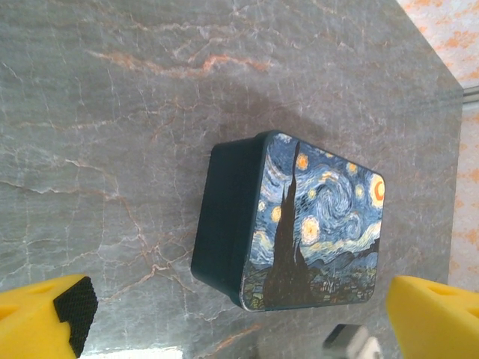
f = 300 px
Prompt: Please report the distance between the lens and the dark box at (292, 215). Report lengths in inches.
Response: Approximately 8.7 inches.

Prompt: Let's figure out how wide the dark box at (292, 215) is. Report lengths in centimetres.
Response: Roughly 12.6 centimetres.

